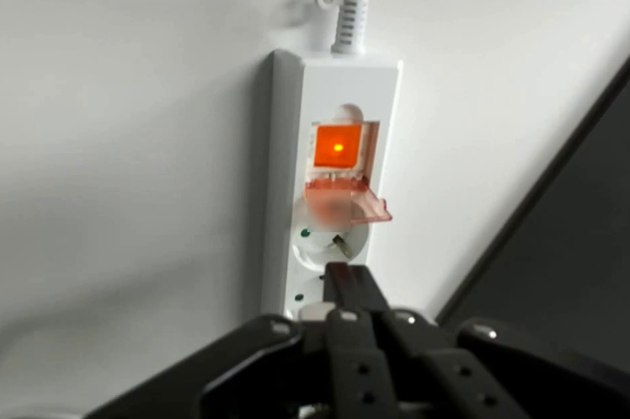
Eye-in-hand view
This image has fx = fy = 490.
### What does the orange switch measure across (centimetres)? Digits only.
2.1

